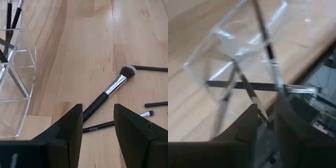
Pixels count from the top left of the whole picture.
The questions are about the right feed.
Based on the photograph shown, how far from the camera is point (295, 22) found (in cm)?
27.8

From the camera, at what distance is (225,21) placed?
0.18 meters

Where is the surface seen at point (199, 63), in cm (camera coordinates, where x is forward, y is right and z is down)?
(18.6, -6.4, -2.5)

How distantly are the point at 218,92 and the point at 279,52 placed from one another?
0.14 metres

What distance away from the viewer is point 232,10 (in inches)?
7.10

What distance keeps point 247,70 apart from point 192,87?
94 millimetres

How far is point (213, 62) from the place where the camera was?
0.652ft

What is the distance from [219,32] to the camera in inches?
7.23

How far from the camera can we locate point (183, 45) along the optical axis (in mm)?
162

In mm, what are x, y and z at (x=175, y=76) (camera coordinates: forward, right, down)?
(173, -87, -8)

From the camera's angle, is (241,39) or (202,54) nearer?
(202,54)

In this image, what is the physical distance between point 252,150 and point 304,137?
24 mm

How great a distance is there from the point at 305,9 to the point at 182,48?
0.23m

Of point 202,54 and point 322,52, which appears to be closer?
point 202,54

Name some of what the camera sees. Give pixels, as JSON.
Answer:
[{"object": "clear organizer", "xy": [240, 60]}]

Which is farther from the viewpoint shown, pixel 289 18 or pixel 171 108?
pixel 289 18

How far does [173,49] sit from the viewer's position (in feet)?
0.52

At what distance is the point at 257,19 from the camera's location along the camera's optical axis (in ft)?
0.70
